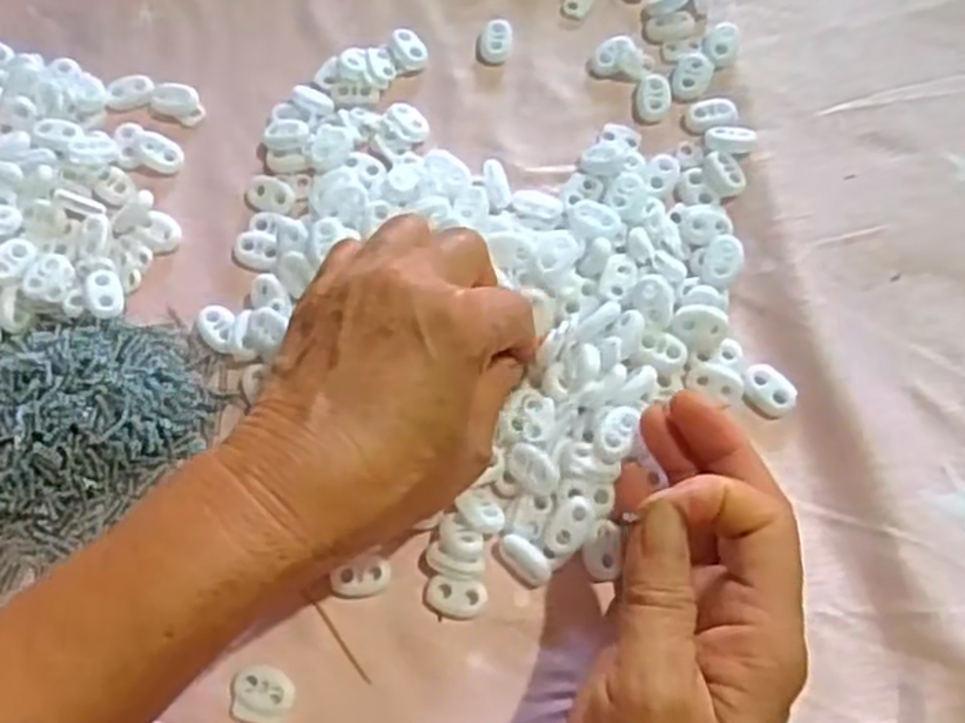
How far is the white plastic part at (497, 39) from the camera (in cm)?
43.3
